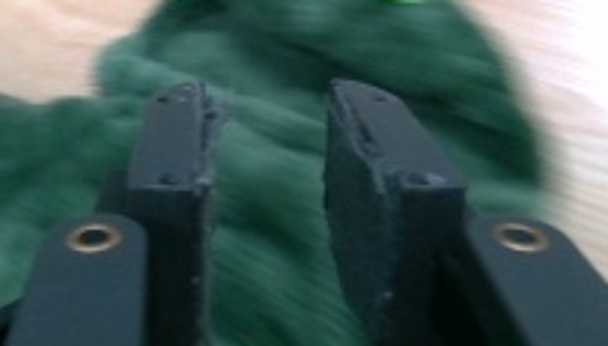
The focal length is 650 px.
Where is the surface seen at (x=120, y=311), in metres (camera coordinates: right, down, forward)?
(-0.017, 0.013, 0.059)

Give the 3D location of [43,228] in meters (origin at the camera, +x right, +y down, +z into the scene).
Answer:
(-0.065, 0.014, 0.157)

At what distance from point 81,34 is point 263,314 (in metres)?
0.145

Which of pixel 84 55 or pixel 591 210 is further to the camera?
pixel 84 55

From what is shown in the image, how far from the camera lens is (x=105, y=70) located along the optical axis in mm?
199

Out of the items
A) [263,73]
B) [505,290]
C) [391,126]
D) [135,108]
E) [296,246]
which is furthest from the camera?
[263,73]

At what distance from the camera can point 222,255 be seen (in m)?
0.142

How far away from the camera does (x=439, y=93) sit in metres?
0.185

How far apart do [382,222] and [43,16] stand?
8.14 inches

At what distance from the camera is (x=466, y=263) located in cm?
7.3

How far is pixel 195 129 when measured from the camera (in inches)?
3.46

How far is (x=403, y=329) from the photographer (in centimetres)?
8.3

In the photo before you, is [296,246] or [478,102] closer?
[296,246]

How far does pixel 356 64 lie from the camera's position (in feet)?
0.629

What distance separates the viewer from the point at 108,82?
0.196 meters

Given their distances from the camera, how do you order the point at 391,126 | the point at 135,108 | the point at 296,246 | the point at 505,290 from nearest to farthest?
the point at 505,290, the point at 391,126, the point at 296,246, the point at 135,108

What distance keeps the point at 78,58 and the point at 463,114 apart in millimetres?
135

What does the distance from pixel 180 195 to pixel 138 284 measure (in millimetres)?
14

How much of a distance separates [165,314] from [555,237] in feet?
0.147

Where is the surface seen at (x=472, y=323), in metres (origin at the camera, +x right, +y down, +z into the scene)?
(0.017, 0.015, 0.071)

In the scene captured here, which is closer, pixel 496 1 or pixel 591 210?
pixel 591 210

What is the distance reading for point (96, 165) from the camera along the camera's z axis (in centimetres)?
16.3

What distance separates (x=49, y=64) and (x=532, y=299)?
0.204m
